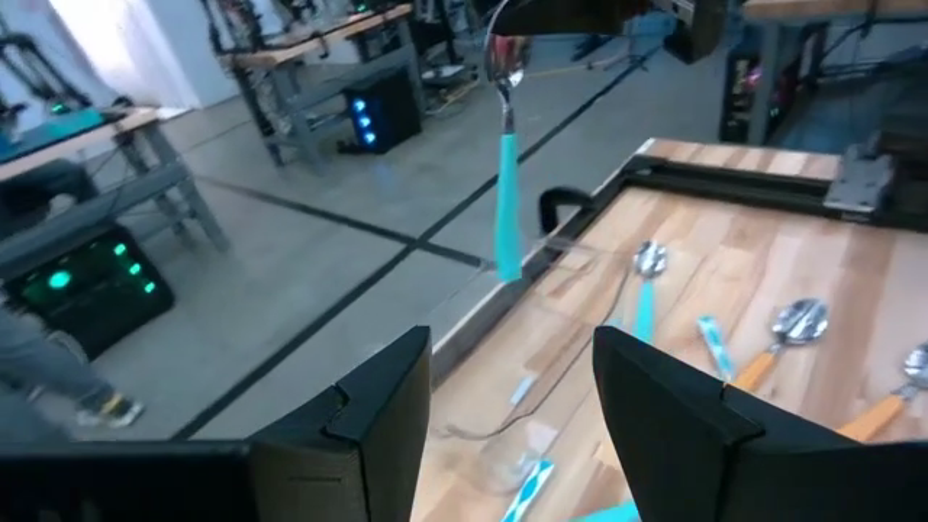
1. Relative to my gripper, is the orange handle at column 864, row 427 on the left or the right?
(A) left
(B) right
B
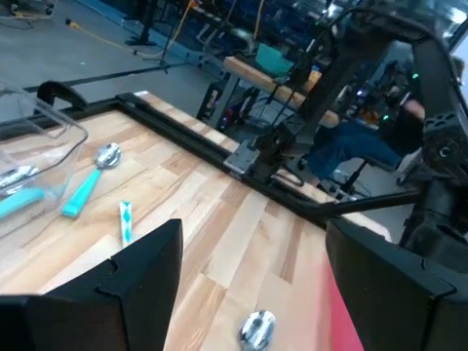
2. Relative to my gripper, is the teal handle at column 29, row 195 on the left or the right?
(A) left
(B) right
A
